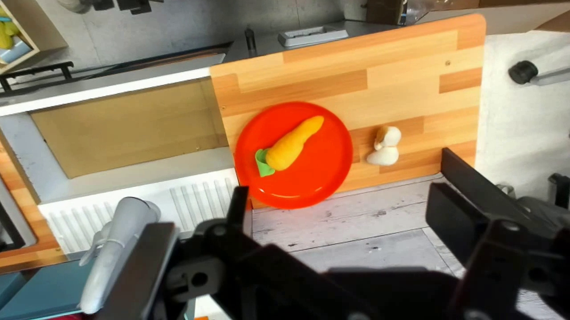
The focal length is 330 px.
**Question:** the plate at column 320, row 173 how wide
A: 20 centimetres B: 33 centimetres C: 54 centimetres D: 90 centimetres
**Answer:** A: 20 centimetres

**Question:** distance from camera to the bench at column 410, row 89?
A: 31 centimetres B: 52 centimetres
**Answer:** B: 52 centimetres

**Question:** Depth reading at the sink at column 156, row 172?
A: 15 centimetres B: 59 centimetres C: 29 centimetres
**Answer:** B: 59 centimetres

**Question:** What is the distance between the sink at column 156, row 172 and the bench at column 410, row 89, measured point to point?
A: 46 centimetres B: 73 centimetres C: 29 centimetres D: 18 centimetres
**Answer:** A: 46 centimetres

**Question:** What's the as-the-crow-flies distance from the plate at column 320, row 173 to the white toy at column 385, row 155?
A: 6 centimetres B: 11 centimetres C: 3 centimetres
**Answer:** B: 11 centimetres

